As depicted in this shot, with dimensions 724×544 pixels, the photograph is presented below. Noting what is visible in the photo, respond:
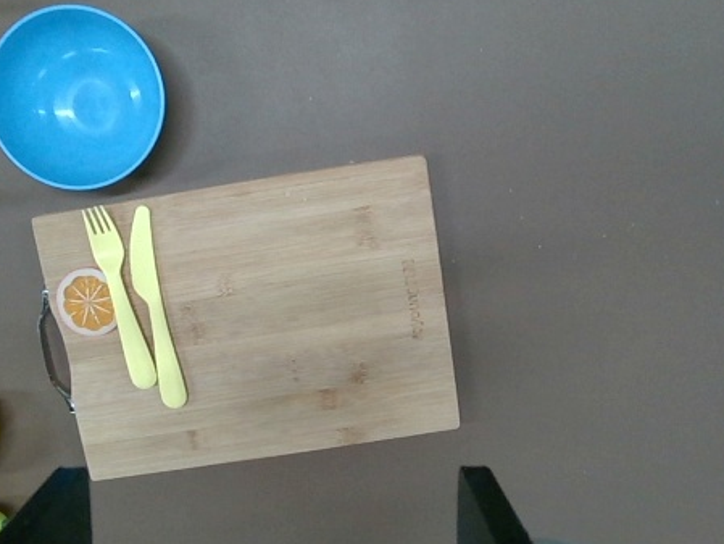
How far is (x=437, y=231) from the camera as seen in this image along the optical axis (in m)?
0.54

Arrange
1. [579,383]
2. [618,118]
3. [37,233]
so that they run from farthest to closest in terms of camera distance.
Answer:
[579,383] → [618,118] → [37,233]

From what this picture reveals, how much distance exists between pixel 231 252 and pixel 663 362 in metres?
0.39

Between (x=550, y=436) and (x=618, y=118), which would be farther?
(x=550, y=436)

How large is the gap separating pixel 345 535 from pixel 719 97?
497 millimetres

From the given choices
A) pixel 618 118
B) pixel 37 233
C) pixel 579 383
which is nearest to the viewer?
pixel 37 233

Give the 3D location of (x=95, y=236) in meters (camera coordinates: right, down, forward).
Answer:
(-0.218, -0.029, 0.495)

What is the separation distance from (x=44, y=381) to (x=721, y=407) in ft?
1.97

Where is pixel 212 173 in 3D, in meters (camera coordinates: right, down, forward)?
(-0.125, -0.082, 0.511)

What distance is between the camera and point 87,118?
48.7 cm

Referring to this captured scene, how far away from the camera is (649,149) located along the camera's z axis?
0.54m

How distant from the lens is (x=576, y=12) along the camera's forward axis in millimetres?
512

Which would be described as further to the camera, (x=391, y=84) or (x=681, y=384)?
(x=681, y=384)

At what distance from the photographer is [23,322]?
0.52 m

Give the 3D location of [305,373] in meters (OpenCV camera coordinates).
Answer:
(-0.049, 0.086, 0.535)

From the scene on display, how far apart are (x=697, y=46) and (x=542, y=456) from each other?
1.223 feet

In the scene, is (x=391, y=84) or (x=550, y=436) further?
(x=550, y=436)

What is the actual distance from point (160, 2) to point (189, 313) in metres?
0.26

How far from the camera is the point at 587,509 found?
59.1 centimetres

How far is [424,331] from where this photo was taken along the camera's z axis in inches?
21.12

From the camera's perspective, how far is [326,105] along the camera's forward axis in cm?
50.9

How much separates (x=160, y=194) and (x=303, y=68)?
0.16 m

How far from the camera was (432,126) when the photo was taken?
1.704ft
